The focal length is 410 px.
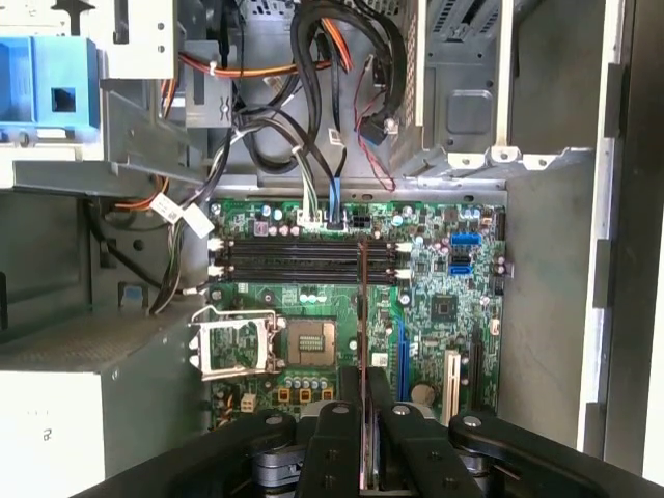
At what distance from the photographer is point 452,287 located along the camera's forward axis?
34.1 centimetres

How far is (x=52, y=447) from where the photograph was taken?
0.209 m

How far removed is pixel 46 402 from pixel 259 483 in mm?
164

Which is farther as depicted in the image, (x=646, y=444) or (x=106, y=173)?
(x=106, y=173)

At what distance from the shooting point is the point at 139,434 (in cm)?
24.6

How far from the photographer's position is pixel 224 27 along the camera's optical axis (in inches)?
11.78

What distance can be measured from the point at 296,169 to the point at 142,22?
0.569 feet

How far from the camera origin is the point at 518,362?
31.7 cm

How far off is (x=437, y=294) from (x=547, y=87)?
17.0 cm

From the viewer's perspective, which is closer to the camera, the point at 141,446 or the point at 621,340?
the point at 621,340

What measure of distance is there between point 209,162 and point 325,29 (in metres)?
0.133

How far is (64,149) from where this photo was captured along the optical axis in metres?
0.188

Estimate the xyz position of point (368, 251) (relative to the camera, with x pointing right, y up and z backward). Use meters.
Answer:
(0.029, 0.001, -0.333)

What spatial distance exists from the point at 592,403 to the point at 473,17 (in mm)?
262

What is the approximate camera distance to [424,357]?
347 millimetres

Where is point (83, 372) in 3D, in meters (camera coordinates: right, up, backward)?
(-0.127, -0.061, -0.206)

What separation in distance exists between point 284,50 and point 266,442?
1.052 feet

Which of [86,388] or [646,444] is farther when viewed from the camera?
[86,388]

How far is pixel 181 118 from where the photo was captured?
334 mm

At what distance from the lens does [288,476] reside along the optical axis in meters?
0.106

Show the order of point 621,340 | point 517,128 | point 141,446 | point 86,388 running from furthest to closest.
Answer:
point 517,128 > point 141,446 > point 86,388 > point 621,340

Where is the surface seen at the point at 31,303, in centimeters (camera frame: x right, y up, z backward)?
(-21.6, -3.6, -29.1)

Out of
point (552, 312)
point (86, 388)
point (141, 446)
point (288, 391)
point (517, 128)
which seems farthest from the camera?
point (288, 391)
